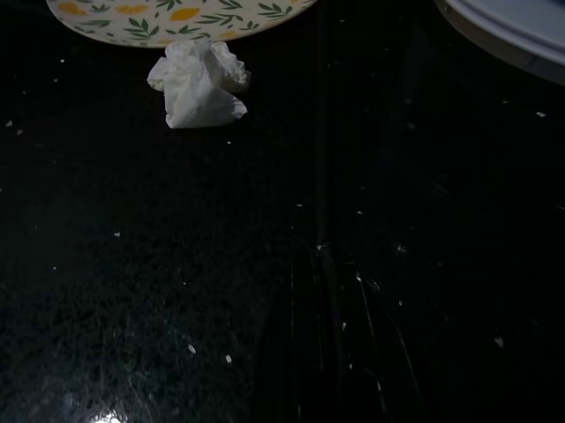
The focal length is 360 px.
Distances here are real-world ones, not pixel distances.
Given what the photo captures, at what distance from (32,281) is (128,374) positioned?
0.177 ft

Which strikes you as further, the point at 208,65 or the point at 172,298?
the point at 208,65

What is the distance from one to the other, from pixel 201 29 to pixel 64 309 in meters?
0.177

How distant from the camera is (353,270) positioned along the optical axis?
0.314ft

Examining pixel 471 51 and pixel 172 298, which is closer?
pixel 172 298

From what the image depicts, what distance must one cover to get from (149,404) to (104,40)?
7.98 inches

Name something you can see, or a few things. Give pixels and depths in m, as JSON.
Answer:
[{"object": "patterned plate", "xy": [167, 14], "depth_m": 0.235}, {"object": "crumpled tissue", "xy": [199, 84], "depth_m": 0.163}]

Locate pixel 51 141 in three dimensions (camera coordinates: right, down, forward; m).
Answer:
(-0.113, -0.033, 0.172)

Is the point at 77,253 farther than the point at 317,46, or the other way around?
the point at 317,46

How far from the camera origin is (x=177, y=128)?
0.170 meters

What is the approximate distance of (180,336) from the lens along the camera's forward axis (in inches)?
4.62

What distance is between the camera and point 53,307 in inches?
4.94

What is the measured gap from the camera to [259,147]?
16.3cm

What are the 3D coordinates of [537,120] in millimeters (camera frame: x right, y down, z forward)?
(121, -43, 169)

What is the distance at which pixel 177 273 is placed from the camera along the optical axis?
13.0 centimetres

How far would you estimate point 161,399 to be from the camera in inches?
4.22

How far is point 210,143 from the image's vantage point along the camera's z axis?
6.52 inches

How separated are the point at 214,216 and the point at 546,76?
18.1cm
